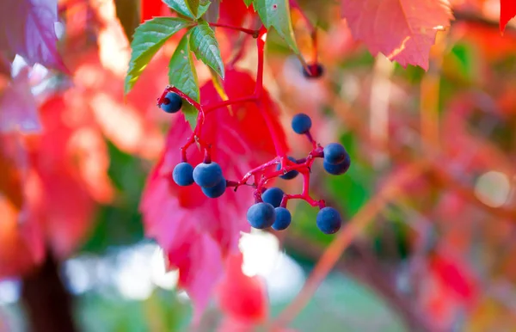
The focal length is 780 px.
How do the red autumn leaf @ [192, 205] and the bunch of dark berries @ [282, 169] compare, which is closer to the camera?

Looks like the bunch of dark berries.

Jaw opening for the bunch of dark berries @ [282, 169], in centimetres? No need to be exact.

5 cm wide.

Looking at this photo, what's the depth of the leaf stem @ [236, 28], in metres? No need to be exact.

Roughly 0.21 m from the viewpoint.

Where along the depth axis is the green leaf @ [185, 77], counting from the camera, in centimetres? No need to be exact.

It's roughly 20 cm from the lens.

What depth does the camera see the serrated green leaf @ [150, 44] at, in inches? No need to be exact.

8 in or so.

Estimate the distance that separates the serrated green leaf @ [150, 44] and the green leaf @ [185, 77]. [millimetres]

Roughly 13 mm in a straight line.

